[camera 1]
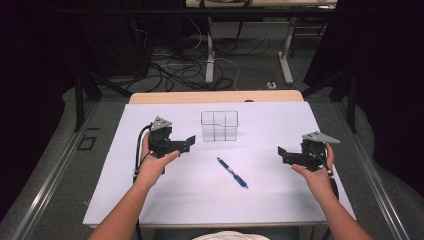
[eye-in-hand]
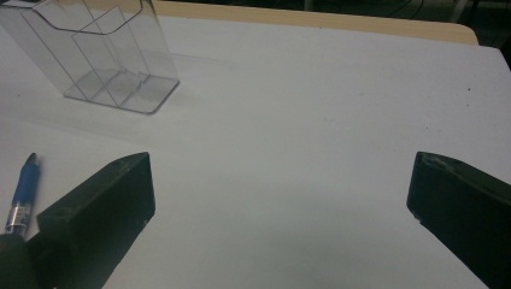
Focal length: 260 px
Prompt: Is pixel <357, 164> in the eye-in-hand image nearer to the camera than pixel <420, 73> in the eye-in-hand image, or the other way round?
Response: pixel <357, 164> in the eye-in-hand image

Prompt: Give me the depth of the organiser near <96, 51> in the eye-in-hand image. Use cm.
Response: 21.0

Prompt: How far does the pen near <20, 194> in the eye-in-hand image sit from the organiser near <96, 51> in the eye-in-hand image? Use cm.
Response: 12.7

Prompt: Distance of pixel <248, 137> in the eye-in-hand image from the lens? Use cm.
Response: 23.2

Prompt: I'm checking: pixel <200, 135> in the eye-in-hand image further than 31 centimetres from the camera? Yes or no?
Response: no

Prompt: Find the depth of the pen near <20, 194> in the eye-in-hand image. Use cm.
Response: 20.1

